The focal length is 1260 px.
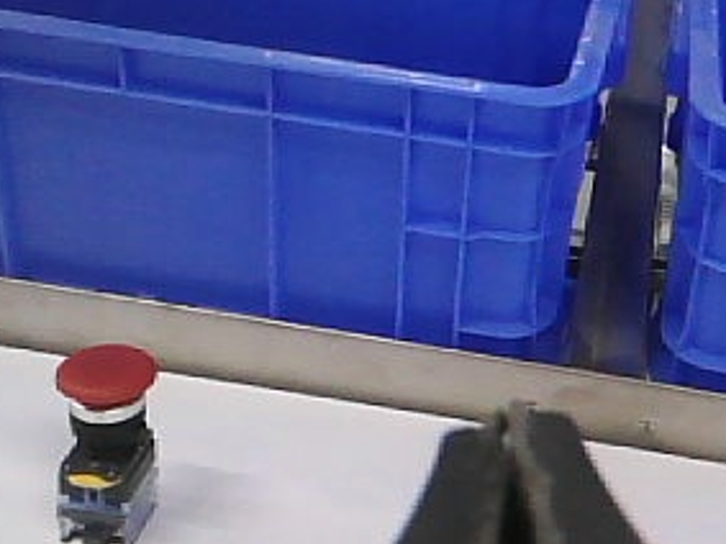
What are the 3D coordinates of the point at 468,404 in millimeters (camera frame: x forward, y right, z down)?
(626, 52, 65)

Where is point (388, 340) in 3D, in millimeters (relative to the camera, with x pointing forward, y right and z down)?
(631, 13, 33)

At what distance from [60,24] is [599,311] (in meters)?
0.293

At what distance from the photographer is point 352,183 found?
58.6cm

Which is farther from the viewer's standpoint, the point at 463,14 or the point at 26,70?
the point at 463,14

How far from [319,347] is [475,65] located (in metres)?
0.298

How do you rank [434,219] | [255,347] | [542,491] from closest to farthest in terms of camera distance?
[542,491] → [434,219] → [255,347]

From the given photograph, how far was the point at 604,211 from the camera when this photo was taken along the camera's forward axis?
2.355 feet

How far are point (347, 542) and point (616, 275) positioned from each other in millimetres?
214

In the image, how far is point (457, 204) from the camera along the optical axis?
1.891 ft

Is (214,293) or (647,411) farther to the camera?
(214,293)

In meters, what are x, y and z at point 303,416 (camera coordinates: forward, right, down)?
(0.626, -0.028, 0.070)

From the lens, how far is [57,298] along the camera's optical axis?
65.7 centimetres

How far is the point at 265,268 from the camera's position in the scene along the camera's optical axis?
62.9 cm

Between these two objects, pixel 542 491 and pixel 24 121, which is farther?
pixel 24 121

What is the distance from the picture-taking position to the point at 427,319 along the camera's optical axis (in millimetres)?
622

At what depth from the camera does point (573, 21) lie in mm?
820

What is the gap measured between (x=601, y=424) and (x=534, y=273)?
8.3cm

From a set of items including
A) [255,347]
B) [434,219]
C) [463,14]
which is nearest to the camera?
[434,219]

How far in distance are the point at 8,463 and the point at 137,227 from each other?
0.124 metres

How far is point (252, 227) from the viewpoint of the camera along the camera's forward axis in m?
0.617

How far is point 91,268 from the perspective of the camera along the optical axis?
65.9 centimetres

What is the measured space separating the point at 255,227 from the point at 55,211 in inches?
4.03
